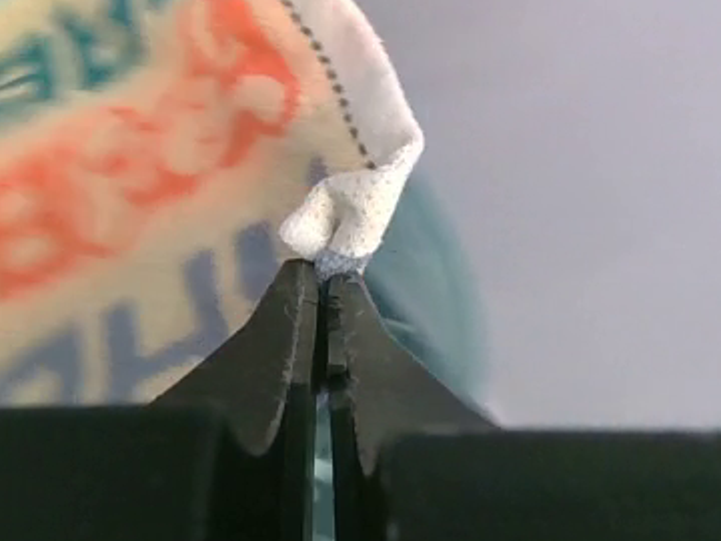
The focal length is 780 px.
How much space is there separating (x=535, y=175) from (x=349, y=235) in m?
0.200

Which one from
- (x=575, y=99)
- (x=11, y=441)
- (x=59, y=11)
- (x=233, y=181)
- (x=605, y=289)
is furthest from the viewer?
(x=605, y=289)

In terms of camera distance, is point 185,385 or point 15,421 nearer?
point 15,421

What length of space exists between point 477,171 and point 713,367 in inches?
5.27

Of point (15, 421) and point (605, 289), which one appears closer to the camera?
point (15, 421)

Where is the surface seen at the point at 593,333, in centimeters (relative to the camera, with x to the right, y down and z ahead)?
(10.8, 2.9, 36.9)

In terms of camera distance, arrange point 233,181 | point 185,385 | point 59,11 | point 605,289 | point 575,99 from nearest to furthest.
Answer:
point 185,385 < point 233,181 < point 59,11 < point 575,99 < point 605,289

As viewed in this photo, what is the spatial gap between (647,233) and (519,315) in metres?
0.088

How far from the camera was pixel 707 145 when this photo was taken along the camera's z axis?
0.274 m

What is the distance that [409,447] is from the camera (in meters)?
0.037

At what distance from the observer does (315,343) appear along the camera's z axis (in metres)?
0.108

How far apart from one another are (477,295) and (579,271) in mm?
59

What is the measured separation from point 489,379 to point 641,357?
91 millimetres

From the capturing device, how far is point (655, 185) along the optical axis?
0.972 feet

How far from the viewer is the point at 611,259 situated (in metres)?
0.332

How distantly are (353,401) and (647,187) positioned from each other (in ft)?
0.802

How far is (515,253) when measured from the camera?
1.171 ft

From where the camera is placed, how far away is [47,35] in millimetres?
243

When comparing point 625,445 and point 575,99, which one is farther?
point 575,99

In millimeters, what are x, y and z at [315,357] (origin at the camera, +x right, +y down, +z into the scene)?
(-6, 11, 104)

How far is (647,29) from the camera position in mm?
254

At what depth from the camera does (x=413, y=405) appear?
8.4 cm

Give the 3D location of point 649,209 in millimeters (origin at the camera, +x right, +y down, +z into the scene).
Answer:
(112, -24, 305)
